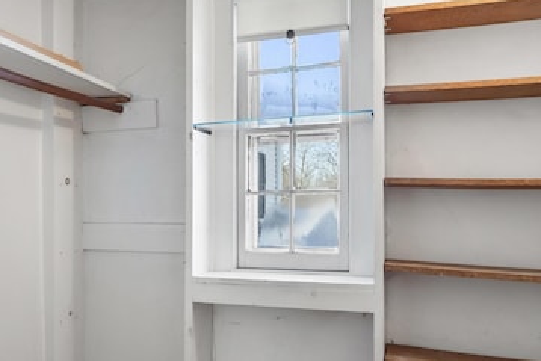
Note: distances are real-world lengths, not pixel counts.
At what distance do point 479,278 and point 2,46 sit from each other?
74.6 inches

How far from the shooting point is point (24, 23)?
213 centimetres

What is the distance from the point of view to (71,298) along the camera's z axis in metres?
2.24

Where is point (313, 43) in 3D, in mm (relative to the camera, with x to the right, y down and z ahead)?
(186, -613, 2123)

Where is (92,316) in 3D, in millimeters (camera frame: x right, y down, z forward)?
(-930, 711, 2304)

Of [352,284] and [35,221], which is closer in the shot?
[352,284]

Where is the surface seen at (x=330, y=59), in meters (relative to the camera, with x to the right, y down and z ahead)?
(0.26, -0.53, 2.10)

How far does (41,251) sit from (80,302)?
355 mm

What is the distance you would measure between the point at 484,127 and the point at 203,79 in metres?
1.20

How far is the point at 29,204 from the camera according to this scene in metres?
2.09

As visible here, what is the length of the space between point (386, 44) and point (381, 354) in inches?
49.3

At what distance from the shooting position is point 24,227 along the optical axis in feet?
6.73

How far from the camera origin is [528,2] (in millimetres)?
1683

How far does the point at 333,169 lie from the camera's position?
2071 millimetres

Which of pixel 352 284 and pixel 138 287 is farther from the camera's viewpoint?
pixel 138 287

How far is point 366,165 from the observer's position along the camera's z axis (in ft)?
6.56

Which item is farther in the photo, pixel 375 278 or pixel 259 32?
pixel 259 32

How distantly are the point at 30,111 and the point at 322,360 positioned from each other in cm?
176

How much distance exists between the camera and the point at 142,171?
230cm

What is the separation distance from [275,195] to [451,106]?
2.68ft

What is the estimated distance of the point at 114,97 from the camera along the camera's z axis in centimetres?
228
